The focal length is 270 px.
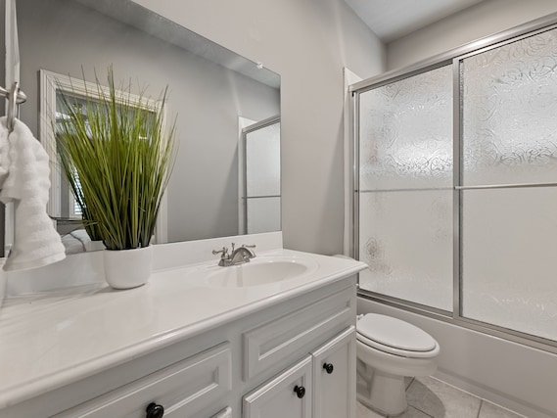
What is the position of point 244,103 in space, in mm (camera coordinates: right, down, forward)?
(-171, -539, 1374)

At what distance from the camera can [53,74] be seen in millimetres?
863

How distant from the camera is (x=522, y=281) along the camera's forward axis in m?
1.40

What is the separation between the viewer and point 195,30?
118 centimetres

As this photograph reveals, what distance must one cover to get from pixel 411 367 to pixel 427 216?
3.05ft

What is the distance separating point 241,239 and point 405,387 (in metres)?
1.33

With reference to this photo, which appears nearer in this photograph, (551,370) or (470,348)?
(551,370)

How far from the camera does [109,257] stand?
0.78 m

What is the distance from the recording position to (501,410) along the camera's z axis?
137 centimetres

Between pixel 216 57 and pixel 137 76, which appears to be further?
pixel 216 57

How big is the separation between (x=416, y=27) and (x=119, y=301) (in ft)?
9.76

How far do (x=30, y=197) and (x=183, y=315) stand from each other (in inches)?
14.5

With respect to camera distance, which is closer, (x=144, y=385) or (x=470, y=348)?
(x=144, y=385)

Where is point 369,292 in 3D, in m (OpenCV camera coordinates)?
(0.69, 0.63, 1.99)

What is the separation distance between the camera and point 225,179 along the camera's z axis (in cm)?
129

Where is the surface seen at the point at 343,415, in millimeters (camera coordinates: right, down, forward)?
(258, 816, 1047)

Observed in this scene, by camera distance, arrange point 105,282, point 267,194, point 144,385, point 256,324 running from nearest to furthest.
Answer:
point 144,385 → point 256,324 → point 105,282 → point 267,194

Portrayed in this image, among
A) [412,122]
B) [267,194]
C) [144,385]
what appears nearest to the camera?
[144,385]

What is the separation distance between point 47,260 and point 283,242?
3.77 feet

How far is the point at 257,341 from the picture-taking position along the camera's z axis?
2.36ft

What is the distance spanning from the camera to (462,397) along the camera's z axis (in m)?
1.46

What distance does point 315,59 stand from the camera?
1.79 m

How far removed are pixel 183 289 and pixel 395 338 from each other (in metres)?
1.12
